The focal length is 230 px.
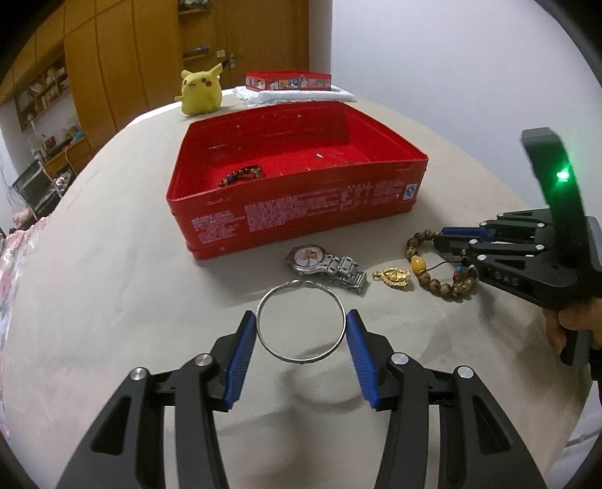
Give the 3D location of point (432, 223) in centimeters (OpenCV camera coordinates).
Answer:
(14.8, -3.7, 22.9)

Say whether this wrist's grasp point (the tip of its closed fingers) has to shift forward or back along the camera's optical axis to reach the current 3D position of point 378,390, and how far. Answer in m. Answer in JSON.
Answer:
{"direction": "back", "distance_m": 0.067}

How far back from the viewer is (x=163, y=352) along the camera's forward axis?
141mm

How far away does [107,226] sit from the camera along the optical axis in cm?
23.5

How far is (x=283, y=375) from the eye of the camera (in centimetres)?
13.6

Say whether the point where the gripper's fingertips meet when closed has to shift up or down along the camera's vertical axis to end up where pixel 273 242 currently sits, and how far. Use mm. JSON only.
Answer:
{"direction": "up", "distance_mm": 47}

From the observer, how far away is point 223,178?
0.948 ft

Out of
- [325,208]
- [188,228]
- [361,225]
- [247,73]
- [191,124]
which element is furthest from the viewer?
[247,73]

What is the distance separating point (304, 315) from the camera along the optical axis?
0.542ft

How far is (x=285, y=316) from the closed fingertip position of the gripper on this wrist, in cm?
3.7

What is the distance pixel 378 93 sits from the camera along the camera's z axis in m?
1.251

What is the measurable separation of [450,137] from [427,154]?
844mm

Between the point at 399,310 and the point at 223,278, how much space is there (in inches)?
5.71

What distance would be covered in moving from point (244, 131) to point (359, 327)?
341mm

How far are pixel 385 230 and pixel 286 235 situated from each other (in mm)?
99

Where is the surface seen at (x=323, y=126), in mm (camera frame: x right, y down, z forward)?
(37, -221, 349)

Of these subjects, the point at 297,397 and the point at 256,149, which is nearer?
the point at 297,397

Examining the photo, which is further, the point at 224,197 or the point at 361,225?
the point at 361,225

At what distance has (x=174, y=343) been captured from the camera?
5.77 inches

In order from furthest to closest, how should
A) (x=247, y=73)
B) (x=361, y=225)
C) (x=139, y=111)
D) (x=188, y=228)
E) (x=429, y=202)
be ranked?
(x=139, y=111), (x=247, y=73), (x=429, y=202), (x=361, y=225), (x=188, y=228)

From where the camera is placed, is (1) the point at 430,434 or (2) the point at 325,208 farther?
(2) the point at 325,208

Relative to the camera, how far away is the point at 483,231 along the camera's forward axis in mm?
159

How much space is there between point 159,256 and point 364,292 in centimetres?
19.6

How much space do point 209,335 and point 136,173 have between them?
36.1cm

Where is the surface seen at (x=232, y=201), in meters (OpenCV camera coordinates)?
(-0.052, -0.041, 0.165)

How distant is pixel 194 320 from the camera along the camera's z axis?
161mm

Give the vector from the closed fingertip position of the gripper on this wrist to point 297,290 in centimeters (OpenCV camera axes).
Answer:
(-0.3, -0.8, 4.8)
